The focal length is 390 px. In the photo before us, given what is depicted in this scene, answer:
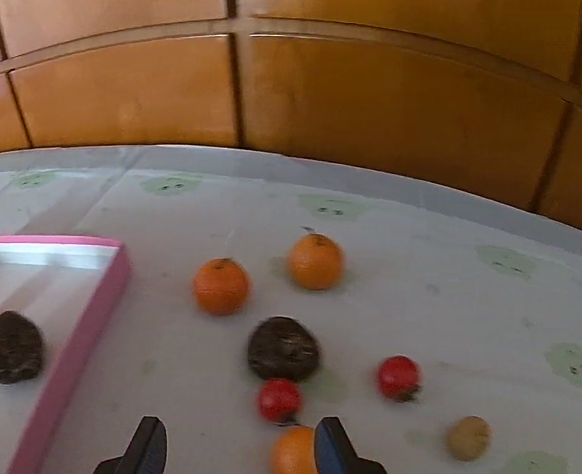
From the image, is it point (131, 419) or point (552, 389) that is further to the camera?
point (552, 389)

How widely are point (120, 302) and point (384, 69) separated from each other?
1.166 ft

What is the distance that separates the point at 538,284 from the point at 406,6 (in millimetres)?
301

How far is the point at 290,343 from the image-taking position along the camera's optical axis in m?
0.227

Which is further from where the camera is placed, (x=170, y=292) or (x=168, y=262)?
(x=168, y=262)

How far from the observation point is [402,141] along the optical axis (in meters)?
0.442

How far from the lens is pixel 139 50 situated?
43.1cm

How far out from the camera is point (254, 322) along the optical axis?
0.264 metres

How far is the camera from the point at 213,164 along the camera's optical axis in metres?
0.437

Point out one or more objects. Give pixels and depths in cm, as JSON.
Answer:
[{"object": "dark fruit", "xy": [283, 347], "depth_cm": 22.5}, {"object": "wooden panelled wall", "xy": [248, 39], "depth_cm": 41.1}]

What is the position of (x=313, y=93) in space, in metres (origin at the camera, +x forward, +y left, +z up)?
(0.435, -0.030, 0.168)

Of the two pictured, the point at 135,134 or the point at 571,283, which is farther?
the point at 135,134

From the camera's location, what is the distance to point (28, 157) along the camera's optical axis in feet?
1.627

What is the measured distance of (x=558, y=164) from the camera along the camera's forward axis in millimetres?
395

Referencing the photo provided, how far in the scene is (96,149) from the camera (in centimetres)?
49.2

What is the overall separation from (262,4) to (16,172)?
399mm

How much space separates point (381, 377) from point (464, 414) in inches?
2.53

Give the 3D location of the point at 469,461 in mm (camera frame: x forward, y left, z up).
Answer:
(190, -114, -127)
